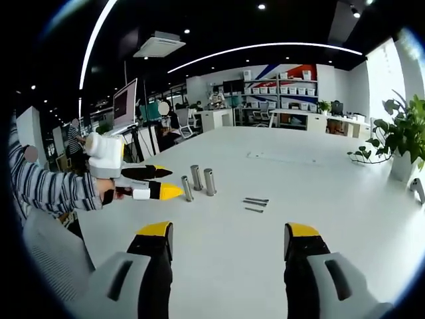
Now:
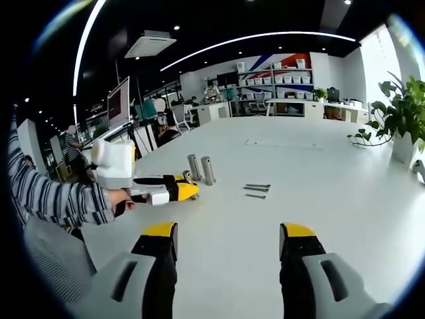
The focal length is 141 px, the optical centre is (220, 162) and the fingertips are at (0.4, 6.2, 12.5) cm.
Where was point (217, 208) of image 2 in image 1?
[216, 219]
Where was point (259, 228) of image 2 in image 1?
[255, 241]
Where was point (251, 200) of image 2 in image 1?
[249, 213]
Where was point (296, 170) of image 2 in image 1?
[295, 186]
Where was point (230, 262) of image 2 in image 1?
[227, 270]
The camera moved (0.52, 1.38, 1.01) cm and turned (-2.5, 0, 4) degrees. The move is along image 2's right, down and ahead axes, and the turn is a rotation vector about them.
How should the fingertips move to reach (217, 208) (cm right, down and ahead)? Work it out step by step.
In image 1: (216, 219)
Lens distortion: small
With the camera's turn undone = (216, 219) rotated by (2.5, 0, -4) degrees = (220, 212)
Parallax in y = 212 − 208 = 4 px, too small to triangulate
Depth ≈ 25.4 cm
Right of the camera ≈ -0.7 cm
Down from the camera ≈ 8.5 cm
Offset = (right, down, depth) − fingertips = (-0.7, 8.5, 25.4) − (0.4, 6.2, 12.5) = (-1.1, 2.3, 12.9) cm
Between the fingers? no
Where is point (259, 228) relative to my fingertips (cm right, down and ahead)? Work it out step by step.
In image 1: (255, 241)
Lens distortion: too large to triangulate
Depth ≈ 19.6 cm
Right of the camera ≈ 5.9 cm
Down from the camera ≈ 10.3 cm
Offset = (right, down, depth) − fingertips = (5.9, 10.3, 19.6) − (0.4, 6.2, 12.5) = (5.5, 4.1, 7.1) cm
Between the fingers? no
